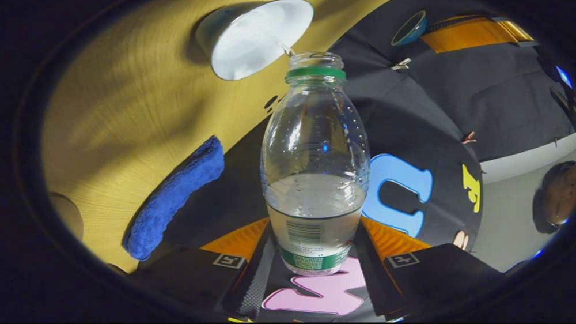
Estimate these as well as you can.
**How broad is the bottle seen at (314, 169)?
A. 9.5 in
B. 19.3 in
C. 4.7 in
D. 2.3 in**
D

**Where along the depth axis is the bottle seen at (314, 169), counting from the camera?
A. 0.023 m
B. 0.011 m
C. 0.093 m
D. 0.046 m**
C

